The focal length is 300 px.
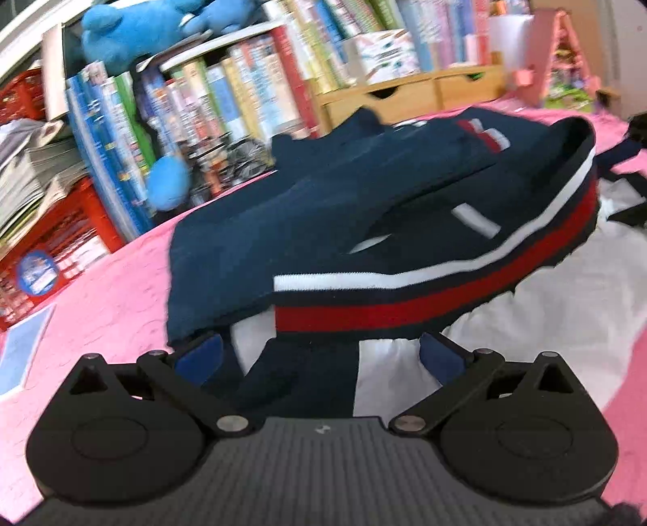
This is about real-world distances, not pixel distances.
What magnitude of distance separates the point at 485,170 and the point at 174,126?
416mm

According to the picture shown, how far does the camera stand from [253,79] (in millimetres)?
401

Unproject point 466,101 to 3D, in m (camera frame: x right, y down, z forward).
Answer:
(0.292, -0.324, 0.502)

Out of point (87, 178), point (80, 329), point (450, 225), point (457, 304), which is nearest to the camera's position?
point (457, 304)

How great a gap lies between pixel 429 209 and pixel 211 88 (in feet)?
1.223

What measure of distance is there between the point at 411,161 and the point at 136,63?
16.06 inches

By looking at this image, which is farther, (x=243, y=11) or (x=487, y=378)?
(x=243, y=11)

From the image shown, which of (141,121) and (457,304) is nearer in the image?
(457,304)

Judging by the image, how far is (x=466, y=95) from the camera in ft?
1.626

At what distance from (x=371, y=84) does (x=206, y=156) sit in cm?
29.4

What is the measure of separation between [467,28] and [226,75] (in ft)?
1.745

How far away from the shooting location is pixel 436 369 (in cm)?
10.7

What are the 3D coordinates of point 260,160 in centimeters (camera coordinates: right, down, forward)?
(-10.0, -16.2, 46.0)

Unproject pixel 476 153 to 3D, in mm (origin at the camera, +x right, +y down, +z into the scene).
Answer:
(169, -119, 287)

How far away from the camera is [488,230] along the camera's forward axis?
0.639 ft

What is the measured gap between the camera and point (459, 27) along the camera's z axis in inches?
18.10

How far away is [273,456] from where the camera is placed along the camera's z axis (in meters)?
0.050

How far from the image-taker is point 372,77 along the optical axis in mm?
435

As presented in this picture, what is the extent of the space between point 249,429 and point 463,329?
129 millimetres

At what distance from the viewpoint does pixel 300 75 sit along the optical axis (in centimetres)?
39.6

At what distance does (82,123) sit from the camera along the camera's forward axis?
11.11 inches

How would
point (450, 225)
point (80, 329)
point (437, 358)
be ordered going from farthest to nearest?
point (80, 329) → point (450, 225) → point (437, 358)

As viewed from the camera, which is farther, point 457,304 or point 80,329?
point 80,329
